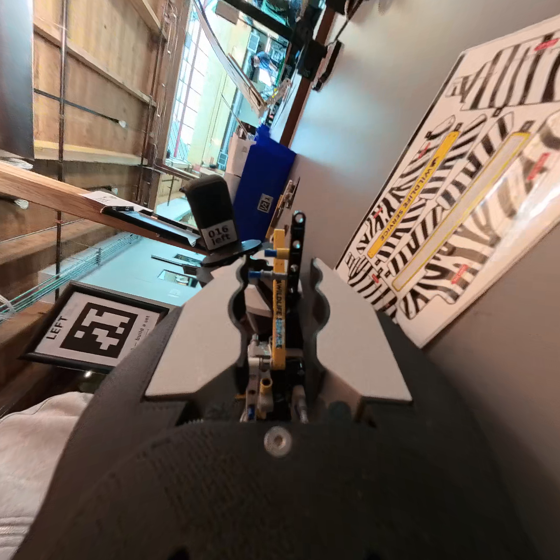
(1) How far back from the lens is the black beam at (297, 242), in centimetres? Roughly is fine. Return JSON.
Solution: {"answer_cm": 14}
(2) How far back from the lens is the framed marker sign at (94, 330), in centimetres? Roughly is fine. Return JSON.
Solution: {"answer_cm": 73}
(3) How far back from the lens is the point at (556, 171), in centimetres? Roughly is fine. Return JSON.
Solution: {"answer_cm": 7}
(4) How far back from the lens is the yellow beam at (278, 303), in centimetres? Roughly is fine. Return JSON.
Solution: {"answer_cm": 16}
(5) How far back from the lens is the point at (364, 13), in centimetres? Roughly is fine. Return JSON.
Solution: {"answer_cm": 34}
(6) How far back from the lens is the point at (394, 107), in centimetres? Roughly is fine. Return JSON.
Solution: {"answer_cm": 18}
